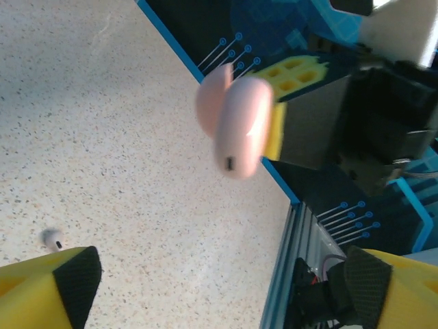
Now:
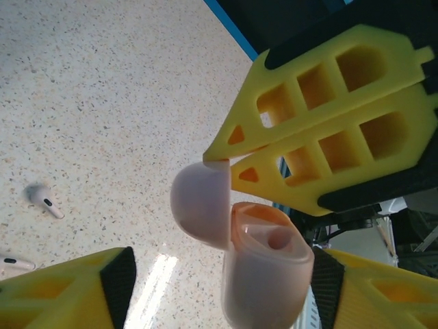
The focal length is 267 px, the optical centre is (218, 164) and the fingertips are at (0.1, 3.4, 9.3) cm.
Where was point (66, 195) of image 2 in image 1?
[74, 243]
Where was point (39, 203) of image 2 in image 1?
[50, 246]
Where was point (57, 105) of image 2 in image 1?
[85, 169]
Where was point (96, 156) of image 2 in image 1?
[107, 214]
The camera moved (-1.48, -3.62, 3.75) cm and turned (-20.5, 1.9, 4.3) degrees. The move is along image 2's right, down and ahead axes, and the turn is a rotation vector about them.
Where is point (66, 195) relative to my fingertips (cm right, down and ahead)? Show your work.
In image 1: (74, 243)
Lens distortion: small
Corrected for the turn = (74, 243) rotated by (20.5, -1.9, -4.3) degrees = (72, 156)
Disparity in y = 156 - 195 = -39 px
Pixels from centre = 156 - 164 = -8 px
Depth = (focal length * move down - pixels from centre * move ahead) / disparity = (267 * (-3.62) - (-8) * 3.75) / (-39) = (-966.54 - (-30)) / (-39) = -936.54 / (-39) = 24.0 cm
Right of the camera ≈ -13.9 cm
Down from the camera ≈ 2.9 cm
Offset = (right, down, depth) - fingertips = (-13.9, 2.9, 24.0) - (0.1, 3.4, 9.3) = (-14.0, -0.5, 14.7) cm
Is that point where the fingertips would close? no
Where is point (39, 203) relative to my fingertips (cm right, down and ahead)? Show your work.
In image 1: (50, 246)
Lens distortion: small
Corrected for the turn = (50, 246) rotated by (20.5, -1.9, -4.3) degrees = (49, 161)
Disparity in y = 161 - 203 = -42 px
Pixels from centre = 161 - 164 = -3 px
Depth = (focal length * move down - pixels from centre * move ahead) / disparity = (267 * (-3.62) - (-3) * 3.75) / (-42) = (-966.54 - (-11.25)) / (-42) = -955.29 / (-42) = 22.7 cm
Right of the camera ≈ -15.4 cm
Down from the camera ≈ 3.4 cm
Offset = (right, down, depth) - fingertips = (-15.4, 3.4, 22.7) - (0.1, 3.4, 9.3) = (-15.5, 0.0, 13.4) cm
Is that point where the fingertips would close? no
